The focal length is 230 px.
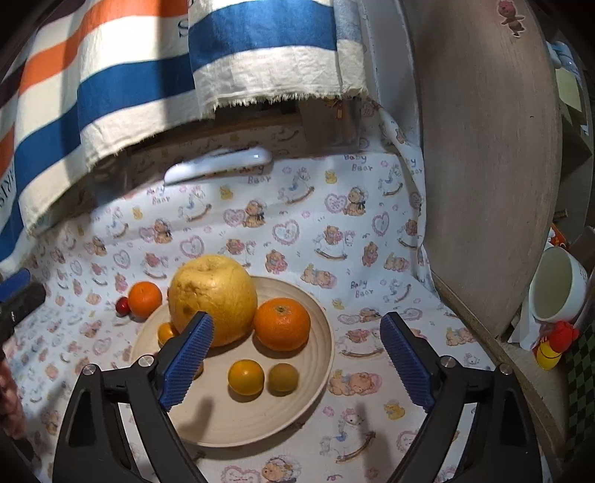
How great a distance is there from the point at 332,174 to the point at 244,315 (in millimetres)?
196

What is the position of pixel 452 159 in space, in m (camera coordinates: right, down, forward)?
(0.180, -0.106, 0.206)

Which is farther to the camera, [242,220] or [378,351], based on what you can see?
[242,220]

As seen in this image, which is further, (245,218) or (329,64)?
(245,218)

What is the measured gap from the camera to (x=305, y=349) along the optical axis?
188 mm

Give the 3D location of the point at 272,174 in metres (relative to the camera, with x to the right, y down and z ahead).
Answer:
(-0.031, -0.091, 0.261)

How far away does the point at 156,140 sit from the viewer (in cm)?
32.9

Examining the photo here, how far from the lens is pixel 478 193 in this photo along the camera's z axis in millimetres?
179

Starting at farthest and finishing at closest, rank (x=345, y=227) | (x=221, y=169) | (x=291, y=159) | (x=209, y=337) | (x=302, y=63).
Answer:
(x=345, y=227), (x=291, y=159), (x=221, y=169), (x=302, y=63), (x=209, y=337)

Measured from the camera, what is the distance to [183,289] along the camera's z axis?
0.553 ft

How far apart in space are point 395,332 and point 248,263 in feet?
0.81

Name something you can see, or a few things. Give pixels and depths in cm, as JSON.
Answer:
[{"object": "bowl", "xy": [217, 415], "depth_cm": 13.5}, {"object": "small yellow tomato", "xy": [246, 377], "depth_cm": 14.4}, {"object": "small brown round fruit", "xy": [283, 378], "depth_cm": 15.1}]

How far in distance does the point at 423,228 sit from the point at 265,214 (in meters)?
0.21

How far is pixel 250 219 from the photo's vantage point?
0.931 feet

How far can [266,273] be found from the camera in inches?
12.17

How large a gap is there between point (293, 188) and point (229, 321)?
0.17m

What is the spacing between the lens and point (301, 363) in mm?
179

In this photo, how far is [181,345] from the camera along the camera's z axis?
7.6 centimetres
